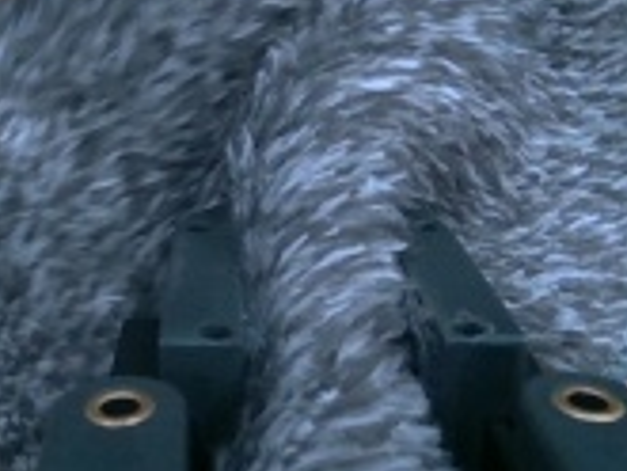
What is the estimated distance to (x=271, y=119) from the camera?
10.2cm

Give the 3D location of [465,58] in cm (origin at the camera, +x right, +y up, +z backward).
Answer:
(2.0, 2.4, -11.3)

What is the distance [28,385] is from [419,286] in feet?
0.15

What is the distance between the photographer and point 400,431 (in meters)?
0.08

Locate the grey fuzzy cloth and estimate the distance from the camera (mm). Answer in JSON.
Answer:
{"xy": [271, 138], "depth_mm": 101}

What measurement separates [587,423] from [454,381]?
0.043ft

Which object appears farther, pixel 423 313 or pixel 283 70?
pixel 283 70

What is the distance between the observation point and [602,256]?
0.12 m

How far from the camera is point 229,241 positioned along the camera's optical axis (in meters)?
0.09

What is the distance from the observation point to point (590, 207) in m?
0.12

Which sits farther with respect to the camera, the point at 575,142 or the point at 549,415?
the point at 575,142

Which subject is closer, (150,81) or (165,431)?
(165,431)

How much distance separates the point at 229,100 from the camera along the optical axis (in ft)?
0.35

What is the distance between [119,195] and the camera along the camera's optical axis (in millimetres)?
97

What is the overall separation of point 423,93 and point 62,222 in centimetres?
4.8

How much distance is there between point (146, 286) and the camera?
95 mm

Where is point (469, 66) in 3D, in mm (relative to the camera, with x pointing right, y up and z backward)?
(21, 23, -113)
